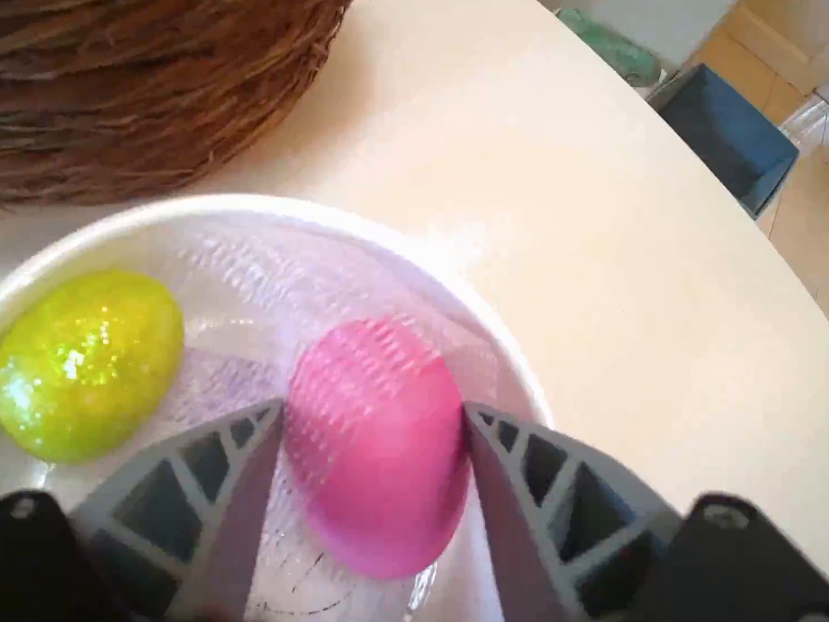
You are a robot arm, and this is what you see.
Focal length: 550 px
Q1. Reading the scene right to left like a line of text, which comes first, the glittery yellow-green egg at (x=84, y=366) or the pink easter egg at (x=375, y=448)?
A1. The pink easter egg

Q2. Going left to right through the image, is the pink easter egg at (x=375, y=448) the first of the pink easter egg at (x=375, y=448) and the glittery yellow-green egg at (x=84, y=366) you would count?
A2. No

